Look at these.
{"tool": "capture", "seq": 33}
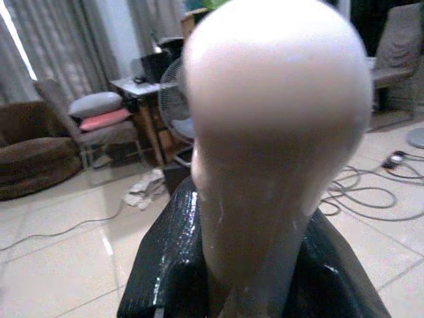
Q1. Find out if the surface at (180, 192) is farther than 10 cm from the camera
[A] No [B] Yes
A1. A

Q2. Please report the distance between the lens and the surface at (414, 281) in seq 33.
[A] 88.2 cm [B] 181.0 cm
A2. A

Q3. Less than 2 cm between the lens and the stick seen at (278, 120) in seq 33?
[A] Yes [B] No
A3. B

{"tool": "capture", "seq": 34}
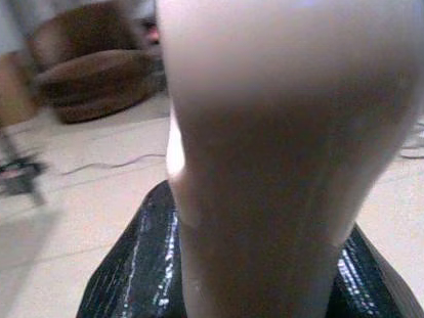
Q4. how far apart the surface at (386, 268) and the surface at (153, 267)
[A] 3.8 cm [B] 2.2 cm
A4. A

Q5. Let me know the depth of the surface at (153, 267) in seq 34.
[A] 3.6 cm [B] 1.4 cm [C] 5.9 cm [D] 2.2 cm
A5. C

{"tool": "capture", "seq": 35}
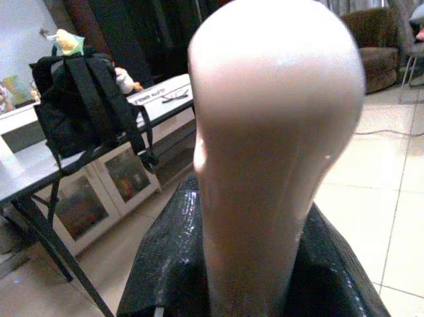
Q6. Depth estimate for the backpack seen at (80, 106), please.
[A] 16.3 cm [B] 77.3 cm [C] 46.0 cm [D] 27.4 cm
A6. B

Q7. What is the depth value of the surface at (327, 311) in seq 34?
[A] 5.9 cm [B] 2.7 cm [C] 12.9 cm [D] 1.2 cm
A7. A

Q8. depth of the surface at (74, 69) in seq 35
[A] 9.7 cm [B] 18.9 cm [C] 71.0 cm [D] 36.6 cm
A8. C

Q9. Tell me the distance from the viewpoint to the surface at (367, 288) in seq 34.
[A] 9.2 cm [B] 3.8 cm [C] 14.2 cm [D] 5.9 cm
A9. D

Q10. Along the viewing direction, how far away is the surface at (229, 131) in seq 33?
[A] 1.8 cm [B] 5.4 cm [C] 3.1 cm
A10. B

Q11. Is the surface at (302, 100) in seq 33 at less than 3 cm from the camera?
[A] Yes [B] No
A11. B

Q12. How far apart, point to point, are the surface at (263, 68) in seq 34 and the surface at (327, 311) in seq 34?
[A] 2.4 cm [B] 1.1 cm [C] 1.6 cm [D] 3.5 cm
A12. D

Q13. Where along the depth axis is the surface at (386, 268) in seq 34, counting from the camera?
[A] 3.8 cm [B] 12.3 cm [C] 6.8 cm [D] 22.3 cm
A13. C

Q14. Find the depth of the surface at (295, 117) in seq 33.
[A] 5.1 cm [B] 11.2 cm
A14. A

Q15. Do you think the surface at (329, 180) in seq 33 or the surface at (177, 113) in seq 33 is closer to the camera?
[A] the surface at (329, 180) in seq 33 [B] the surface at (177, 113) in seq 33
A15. A

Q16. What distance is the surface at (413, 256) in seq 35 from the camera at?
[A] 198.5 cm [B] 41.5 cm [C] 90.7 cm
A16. C

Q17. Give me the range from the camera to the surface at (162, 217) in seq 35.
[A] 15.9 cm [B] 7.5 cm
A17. B

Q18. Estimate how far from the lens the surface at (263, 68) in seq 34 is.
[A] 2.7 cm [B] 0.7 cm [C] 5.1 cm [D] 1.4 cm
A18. C

